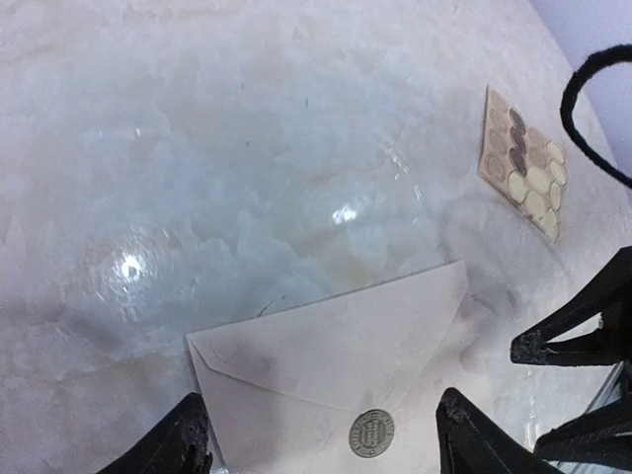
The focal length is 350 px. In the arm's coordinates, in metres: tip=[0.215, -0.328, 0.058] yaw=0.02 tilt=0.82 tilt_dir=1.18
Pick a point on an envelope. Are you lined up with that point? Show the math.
Envelope: at (330, 385)
Where the gripper would land if lowered straight down: (270, 385)
Error right in the picture ~ 0.029 m
Error up in the picture ~ -0.002 m
Picture right, in the arm's axes = (cos(yaw), sin(yaw)) = (cos(0.02), sin(0.02)) = (1.000, 0.020)
Picture up, in the arm's axes = (-sin(yaw), cos(yaw)) = (-0.020, 1.000)
Move = error right * picture right + error up * picture up = 0.029 * (1.000, 0.020) + (-0.002) * (-0.020, 1.000) = (0.029, -0.001) m
Goal = tip + move = (0.215, -0.328) + (0.029, -0.001) = (0.244, -0.329) m
Length of the move = sqrt(0.029**2 + (-0.001)**2) = 0.029 m
Lined up (within 0.02 m)? 0.029 >= 0.02, so no
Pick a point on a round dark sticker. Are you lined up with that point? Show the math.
Round dark sticker: at (371, 434)
Where the gripper would land if lowered straight down: (270, 385)
Error right in the picture ~ 0.051 m
Error up in the picture ~ -0.029 m
Picture right, in the arm's axes = (cos(yaw), sin(yaw)) = (cos(0.02), sin(0.02)) = (1.000, 0.020)
Picture up, in the arm's axes = (-sin(yaw), cos(yaw)) = (-0.020, 1.000)
Move = error right * picture right + error up * picture up = 0.051 * (1.000, 0.020) + (-0.029) * (-0.020, 1.000) = (0.052, -0.028) m
Goal = tip + move = (0.215, -0.328) + (0.052, -0.028) = (0.267, -0.356) m
Length of the move = sqrt(0.052**2 + (-0.028)**2) = 0.059 m
Lined up (within 0.02 m)? 0.059 >= 0.02, so no
